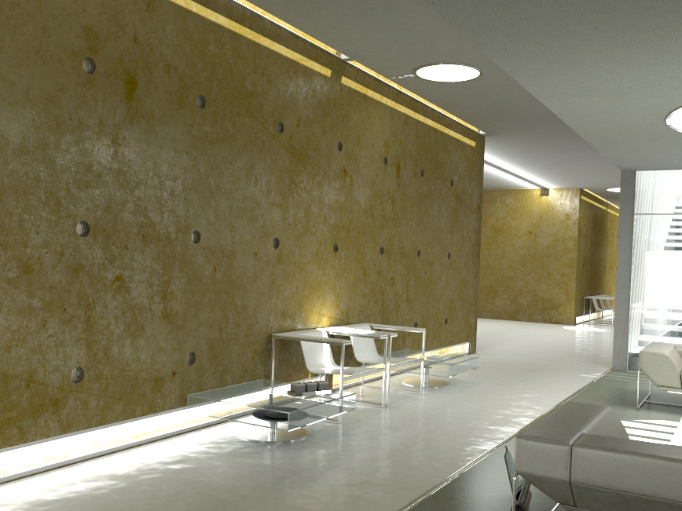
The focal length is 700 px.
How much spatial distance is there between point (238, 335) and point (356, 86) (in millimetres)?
2982

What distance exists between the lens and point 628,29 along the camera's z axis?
393cm

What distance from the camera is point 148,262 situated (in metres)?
4.80

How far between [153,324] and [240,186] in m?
1.38

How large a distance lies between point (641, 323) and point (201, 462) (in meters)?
6.81

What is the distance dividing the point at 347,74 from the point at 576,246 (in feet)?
36.6

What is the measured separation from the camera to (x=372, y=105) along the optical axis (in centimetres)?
746

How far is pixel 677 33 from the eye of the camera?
3.95 meters

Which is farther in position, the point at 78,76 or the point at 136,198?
the point at 136,198

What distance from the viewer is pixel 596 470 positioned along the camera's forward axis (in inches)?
114

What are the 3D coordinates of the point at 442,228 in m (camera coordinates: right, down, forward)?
(1.36, -0.37, 9.26)

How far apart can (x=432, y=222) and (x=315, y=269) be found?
9.22 ft

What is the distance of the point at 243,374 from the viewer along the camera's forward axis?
5719mm

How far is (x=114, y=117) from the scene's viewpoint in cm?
451

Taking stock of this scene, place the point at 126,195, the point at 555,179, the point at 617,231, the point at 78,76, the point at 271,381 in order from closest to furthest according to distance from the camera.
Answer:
the point at 78,76 < the point at 126,195 < the point at 271,381 < the point at 555,179 < the point at 617,231

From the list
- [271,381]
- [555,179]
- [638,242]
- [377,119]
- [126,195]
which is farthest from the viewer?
[555,179]

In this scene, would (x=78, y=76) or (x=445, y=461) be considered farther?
(x=445, y=461)

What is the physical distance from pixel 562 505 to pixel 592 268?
1618cm

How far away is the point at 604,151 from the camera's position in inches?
311

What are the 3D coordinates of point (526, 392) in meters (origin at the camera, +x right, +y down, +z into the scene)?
(1.97, 1.46, 7.31)

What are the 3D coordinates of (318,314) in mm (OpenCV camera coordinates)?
(-213, 565, 6676)

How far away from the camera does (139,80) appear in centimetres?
468

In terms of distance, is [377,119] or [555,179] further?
[555,179]
